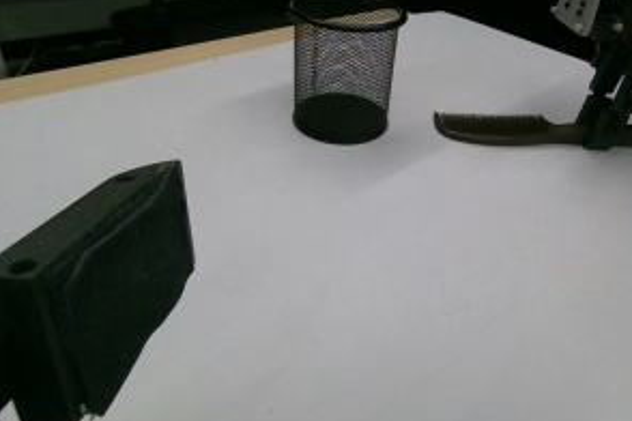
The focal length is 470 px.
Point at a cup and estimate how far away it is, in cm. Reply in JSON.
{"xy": [347, 67], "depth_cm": 34.4}
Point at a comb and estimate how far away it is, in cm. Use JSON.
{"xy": [493, 125], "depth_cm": 41.0}
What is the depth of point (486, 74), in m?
0.544
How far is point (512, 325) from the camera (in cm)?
25.0
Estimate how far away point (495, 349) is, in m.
0.237
